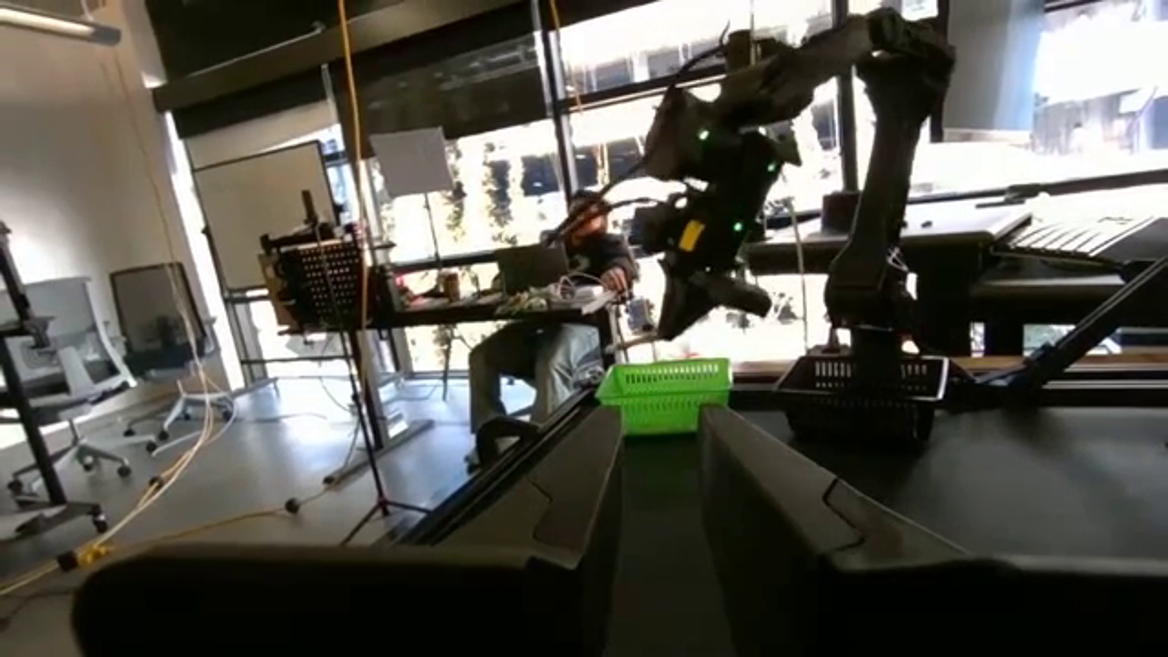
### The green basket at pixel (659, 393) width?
Maybe 14.1 centimeters.

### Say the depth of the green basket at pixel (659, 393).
The camera is 65.6 centimeters from the green basket at pixel (659, 393).

